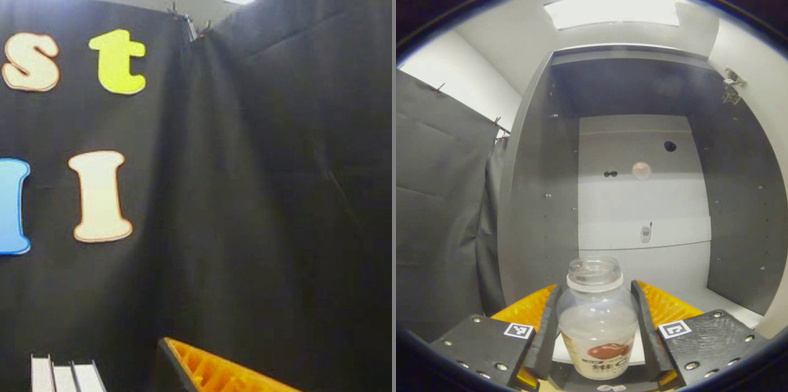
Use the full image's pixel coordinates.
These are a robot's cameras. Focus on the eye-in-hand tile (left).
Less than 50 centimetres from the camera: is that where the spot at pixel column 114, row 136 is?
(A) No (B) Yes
(A)
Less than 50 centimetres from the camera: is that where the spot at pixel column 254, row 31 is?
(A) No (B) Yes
(A)
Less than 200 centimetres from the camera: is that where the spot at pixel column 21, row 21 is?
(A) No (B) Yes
(B)
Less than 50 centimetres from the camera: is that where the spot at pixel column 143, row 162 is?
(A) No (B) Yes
(A)
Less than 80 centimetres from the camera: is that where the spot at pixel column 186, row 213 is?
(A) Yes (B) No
(B)
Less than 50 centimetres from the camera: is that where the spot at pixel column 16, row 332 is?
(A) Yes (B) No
(B)
